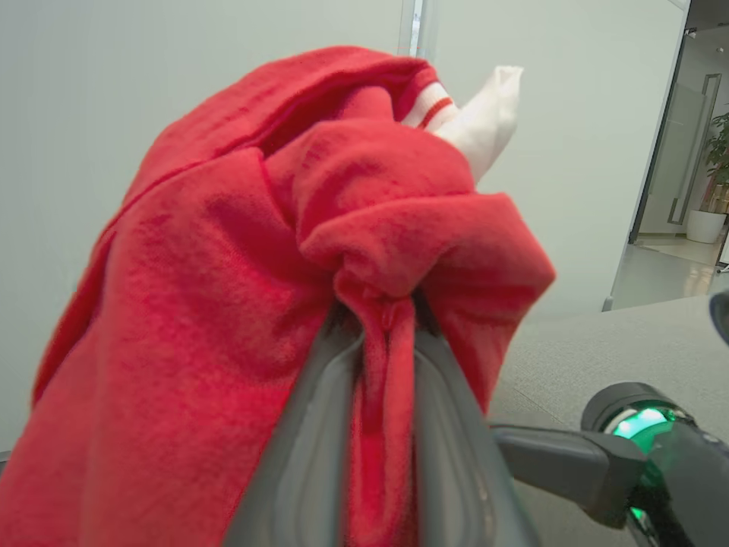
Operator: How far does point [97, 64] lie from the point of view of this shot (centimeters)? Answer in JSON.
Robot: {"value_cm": 53.6}
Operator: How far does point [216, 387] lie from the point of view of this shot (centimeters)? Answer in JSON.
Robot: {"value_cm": 7.9}
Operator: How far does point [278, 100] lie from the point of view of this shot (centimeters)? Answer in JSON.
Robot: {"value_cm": 10.3}
